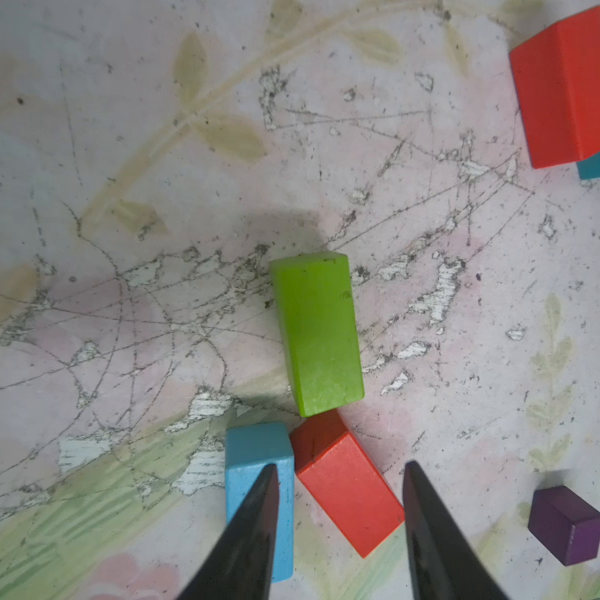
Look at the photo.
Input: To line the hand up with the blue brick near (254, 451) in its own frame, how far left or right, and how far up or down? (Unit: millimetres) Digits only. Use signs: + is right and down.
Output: (-38, +35)
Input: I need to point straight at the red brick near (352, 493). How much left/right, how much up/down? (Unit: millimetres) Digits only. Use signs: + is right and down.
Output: (+4, +59)
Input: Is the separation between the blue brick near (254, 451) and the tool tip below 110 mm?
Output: yes
